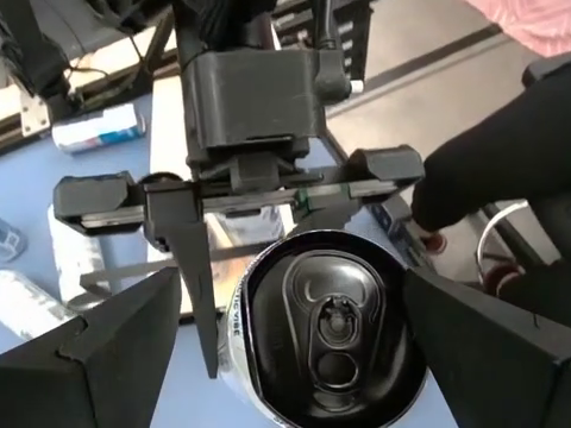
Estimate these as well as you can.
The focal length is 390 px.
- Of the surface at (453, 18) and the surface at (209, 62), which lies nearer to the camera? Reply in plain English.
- The surface at (209, 62) is closer to the camera.
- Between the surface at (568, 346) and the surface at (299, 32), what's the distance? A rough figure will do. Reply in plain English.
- That's roughly 76 centimeters.
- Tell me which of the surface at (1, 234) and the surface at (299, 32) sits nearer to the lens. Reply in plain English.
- The surface at (1, 234).
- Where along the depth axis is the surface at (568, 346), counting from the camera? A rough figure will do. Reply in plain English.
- 6 centimeters.
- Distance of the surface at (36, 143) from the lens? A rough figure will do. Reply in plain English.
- Close to 63 centimeters.
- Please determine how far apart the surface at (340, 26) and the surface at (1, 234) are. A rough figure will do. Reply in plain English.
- 68 centimeters or so.
